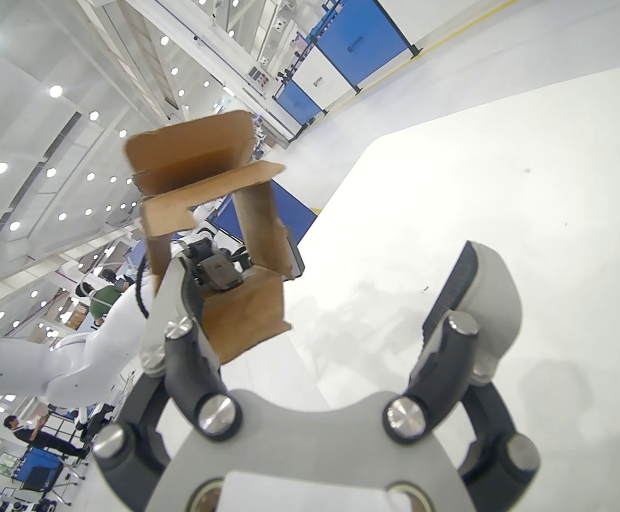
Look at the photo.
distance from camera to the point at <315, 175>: 3527 mm
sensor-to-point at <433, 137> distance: 537 mm
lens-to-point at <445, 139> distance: 501 mm
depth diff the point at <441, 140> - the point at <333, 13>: -2915 mm
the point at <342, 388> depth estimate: 359 mm
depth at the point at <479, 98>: 1646 mm
